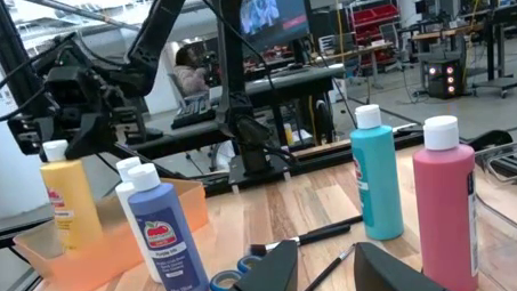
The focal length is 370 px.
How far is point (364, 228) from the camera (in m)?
0.496
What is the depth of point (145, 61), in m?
0.605
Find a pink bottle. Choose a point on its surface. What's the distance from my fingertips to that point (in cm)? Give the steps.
Where the fingertips would meet: at (328, 257), depth ≈ 10.9 cm
Pink bottle: at (443, 209), depth ≈ 31.0 cm
Ahead = object depth - fingertip depth = 31.0 - 10.9 = 20.1 cm
Right of the fingertips ≈ 11.6 cm
Down from the fingertips ≈ -0.6 cm
Total distance = √(ahead² + right² + down²) = √(20.1² + 11.6² + (-0.6)²) = 23.2 cm
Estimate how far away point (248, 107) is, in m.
0.707
